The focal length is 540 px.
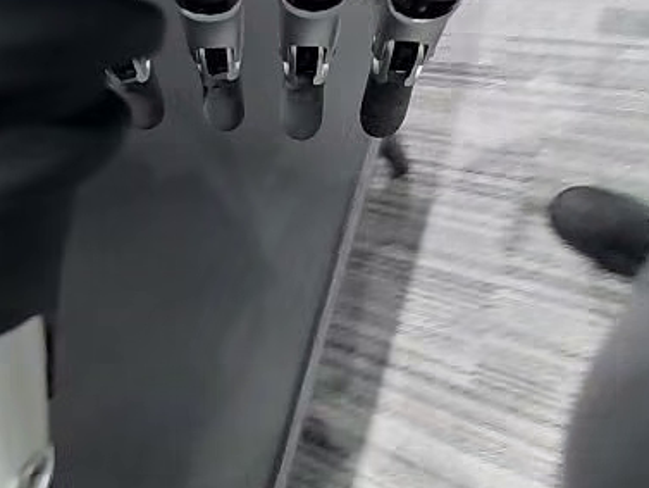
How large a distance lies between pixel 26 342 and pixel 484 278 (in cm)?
57.8

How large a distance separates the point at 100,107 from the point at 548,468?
0.593 metres

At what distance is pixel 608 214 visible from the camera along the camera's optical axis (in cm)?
55.3

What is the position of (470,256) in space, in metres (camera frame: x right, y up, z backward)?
(0.157, -0.013, -0.614)

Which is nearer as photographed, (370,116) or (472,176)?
(370,116)

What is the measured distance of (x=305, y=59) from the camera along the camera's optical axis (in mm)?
154

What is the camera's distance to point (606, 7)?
613mm

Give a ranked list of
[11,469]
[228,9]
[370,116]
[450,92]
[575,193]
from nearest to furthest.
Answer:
[11,469] < [228,9] < [370,116] < [575,193] < [450,92]

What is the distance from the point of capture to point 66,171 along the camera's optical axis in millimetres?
62

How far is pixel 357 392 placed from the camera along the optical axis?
0.629 m

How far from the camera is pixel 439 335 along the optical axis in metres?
0.610

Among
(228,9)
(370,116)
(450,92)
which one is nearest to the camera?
(228,9)

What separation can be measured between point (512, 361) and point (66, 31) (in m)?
0.588

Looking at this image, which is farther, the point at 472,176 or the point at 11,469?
the point at 472,176

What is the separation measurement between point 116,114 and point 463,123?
61.7 centimetres

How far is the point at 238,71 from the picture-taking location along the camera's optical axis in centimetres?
16.3

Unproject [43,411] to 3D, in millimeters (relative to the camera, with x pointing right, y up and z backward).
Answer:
(-40, -24, -74)

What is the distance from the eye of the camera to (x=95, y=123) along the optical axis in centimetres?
6.3

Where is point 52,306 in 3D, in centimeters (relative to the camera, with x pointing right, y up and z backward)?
(-3.7, -0.8, -6.9)

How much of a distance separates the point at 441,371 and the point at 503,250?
0.144 metres

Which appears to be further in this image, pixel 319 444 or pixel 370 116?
pixel 319 444

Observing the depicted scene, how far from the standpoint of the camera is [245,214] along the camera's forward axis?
10.46 inches

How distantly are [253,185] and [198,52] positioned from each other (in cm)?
11.5
